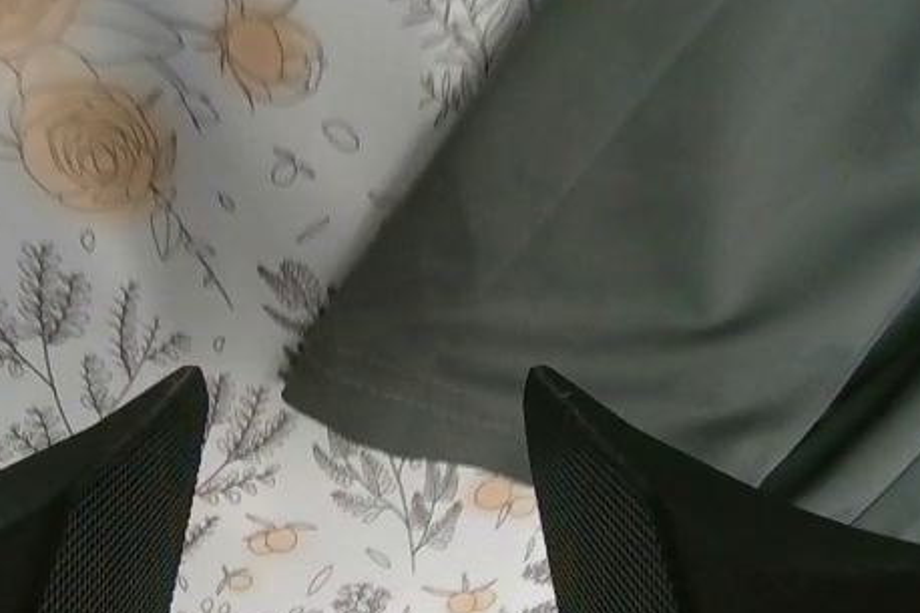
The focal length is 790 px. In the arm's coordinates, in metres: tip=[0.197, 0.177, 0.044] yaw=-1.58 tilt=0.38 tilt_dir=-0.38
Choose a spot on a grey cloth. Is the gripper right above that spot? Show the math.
Grey cloth: pixel (720, 199)
Going straight down, the gripper lands at: (347, 308)
Offset right in the picture ~ 0.079 m
Offset up in the picture ~ 0.024 m
Picture right, in the arm's axes = (cos(yaw), sin(yaw)) = (cos(-1.58), sin(-1.58)) = (-0.009, -1.000)
Picture up, in the arm's axes = (-sin(yaw), cos(yaw)) = (1.000, -0.009)
Move = offset right * picture right + offset up * picture up = 0.079 * (-0.009, -1.000) + 0.024 * (1.000, -0.009) = (0.023, -0.079) m
New position = tip + move = (0.197, 0.177) + (0.023, -0.079) = (0.220, 0.098) m
Distance to move = sqrt(0.023**2 + (-0.079)**2) = 0.082 m
Lined up (within 0.02 m)? 0.082 >= 0.02, so no
